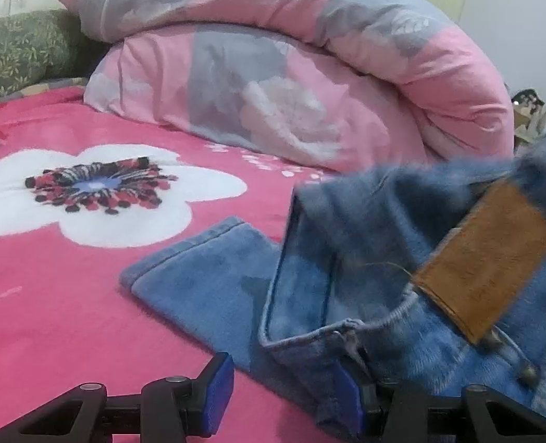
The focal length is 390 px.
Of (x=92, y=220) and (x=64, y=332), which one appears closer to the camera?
(x=64, y=332)

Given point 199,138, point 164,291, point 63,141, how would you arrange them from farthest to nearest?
point 199,138 > point 63,141 > point 164,291

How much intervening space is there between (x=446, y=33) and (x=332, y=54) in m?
0.158

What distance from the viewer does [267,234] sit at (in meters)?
0.314

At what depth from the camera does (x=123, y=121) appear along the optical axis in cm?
51.1

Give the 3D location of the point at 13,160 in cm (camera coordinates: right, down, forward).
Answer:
(-26.1, -7.0, 32.9)

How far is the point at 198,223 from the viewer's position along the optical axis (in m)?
0.305

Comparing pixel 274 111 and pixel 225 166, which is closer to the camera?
pixel 225 166

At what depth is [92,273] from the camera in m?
0.215

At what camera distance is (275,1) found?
462 millimetres

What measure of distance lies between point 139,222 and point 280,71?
0.303 meters

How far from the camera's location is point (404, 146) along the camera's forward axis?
1.656ft

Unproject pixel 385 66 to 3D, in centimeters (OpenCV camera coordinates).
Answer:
(14.4, -20.6, 46.6)

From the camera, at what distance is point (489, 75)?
436 millimetres

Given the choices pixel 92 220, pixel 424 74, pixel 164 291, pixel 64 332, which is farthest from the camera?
pixel 424 74

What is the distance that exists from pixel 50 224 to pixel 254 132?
0.316 meters

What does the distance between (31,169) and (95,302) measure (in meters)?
0.206

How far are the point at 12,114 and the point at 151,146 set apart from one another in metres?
0.231

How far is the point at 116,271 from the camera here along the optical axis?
8.78 inches

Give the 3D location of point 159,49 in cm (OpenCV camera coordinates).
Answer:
(-16.4, -25.5, 51.5)

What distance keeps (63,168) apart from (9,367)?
0.246 meters

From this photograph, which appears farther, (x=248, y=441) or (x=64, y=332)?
(x=64, y=332)

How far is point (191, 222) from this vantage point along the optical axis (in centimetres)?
30.4
